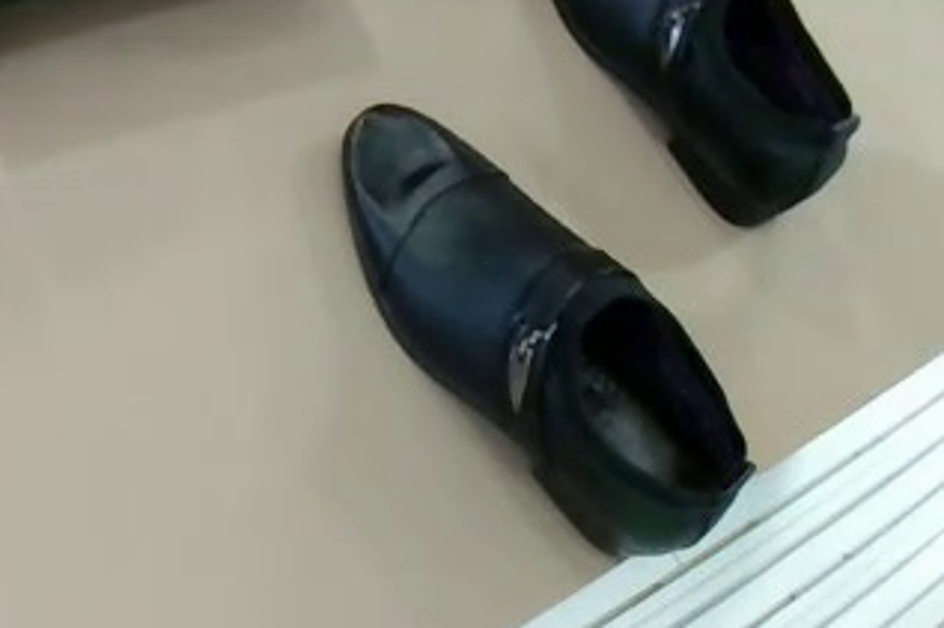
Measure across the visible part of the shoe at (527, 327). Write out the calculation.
Actual size ≈ 9.6 cm
Edge pixels: (460, 394), (602, 254)
Apparent size = √((602 - 460)² + (394 - 254)²) = 199 px
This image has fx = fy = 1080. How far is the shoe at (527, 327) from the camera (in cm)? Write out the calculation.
Depth = focal length · actual size / apparent size = 1080 · 9.6 / 199 = 52.1 cm
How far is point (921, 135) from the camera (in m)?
0.712
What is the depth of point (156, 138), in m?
0.539
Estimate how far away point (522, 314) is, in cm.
49.1
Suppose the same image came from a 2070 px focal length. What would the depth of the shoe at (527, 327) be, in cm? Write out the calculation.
Depth = focal length · actual size / apparent size = 2070 · 9.6 / 199 = 99.9 cm
